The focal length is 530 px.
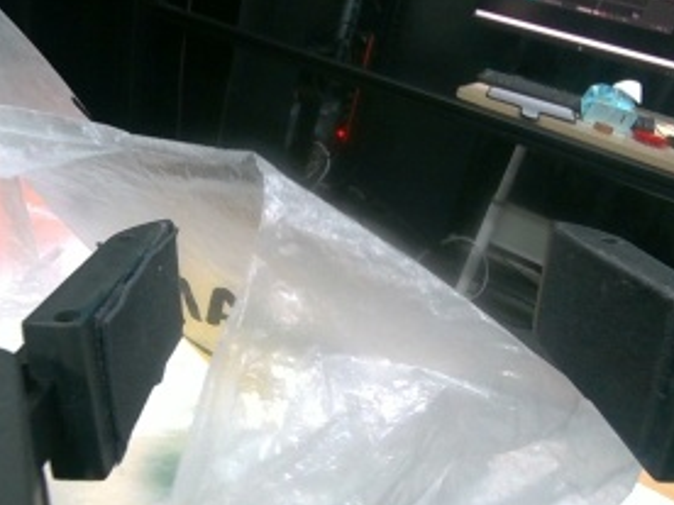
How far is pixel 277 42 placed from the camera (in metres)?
1.245

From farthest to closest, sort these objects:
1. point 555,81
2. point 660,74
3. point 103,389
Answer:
1. point 555,81
2. point 660,74
3. point 103,389

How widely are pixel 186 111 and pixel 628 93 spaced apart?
1168 millimetres

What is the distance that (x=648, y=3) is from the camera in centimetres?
131.9

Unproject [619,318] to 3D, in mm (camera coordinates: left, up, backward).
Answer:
(-43, -10, -82)

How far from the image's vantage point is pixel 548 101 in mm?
1291

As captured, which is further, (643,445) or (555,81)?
(555,81)

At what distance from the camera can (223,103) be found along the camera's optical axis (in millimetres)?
1528

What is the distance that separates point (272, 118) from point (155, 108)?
0.357 m

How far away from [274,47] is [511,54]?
87.8cm

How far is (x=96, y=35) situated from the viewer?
4.622ft

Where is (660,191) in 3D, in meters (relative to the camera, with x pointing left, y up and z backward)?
(-0.590, 0.112, -0.984)

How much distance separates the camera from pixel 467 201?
1.754 meters

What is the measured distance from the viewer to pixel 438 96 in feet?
3.648

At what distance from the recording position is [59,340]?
0.066 metres

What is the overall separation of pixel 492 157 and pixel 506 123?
614mm

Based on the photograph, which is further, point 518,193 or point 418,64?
point 418,64

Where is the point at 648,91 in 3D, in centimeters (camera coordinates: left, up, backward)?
(-82.3, 42.8, -141.9)

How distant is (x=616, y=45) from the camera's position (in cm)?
137.9

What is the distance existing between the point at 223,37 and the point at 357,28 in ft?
2.812

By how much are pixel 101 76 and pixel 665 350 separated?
1665 millimetres

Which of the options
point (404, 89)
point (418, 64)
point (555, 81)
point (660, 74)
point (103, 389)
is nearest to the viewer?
point (103, 389)

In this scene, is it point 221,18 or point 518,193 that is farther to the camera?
point 518,193
